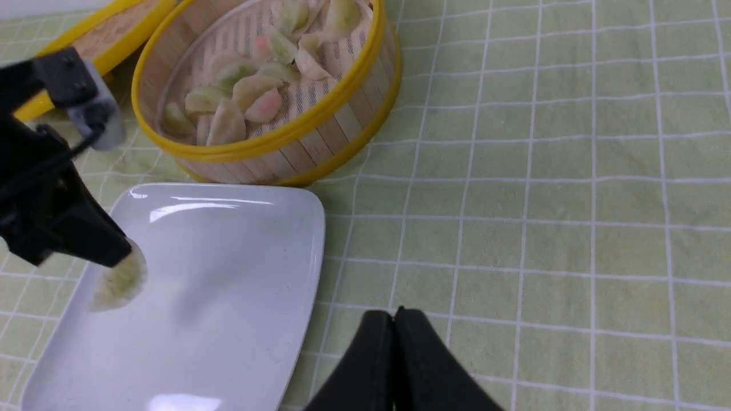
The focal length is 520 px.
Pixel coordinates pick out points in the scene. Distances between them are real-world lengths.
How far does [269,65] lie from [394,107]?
129 millimetres

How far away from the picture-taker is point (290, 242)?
17.62 inches

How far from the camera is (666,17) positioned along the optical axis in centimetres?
45.0

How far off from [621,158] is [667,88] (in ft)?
0.25

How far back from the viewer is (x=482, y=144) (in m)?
0.44

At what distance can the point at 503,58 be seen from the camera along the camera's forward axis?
1.584 ft

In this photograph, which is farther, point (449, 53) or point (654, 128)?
point (449, 53)

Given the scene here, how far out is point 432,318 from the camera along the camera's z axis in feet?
1.25

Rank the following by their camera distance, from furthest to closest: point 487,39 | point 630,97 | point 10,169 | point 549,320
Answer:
1. point 487,39
2. point 630,97
3. point 549,320
4. point 10,169

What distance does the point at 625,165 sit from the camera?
393mm

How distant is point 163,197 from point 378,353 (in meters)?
0.47

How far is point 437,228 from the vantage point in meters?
0.42

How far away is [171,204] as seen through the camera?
0.51 m

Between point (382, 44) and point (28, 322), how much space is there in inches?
17.19

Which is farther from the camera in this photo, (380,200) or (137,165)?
(137,165)

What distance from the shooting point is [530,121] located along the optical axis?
0.44 metres

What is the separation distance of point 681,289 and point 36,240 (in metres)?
0.40

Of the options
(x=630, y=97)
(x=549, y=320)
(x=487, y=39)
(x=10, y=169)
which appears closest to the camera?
(x=10, y=169)

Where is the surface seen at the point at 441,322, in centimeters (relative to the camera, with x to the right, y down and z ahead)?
(4.8, 7.9, 37.9)

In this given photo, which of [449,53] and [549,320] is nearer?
[549,320]

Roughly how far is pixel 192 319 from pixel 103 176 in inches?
9.40

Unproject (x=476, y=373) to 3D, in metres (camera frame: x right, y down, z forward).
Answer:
(0.068, 0.108, 0.354)

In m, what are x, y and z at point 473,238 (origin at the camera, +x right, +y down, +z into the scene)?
(0.075, 0.019, 0.402)
